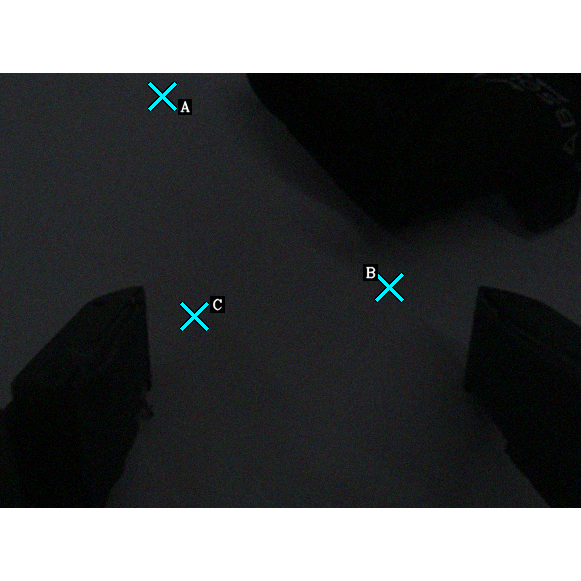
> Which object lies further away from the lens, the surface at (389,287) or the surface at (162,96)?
The surface at (162,96).
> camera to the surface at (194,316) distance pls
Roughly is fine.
~116 millimetres.
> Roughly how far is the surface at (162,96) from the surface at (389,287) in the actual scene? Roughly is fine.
~95 millimetres.
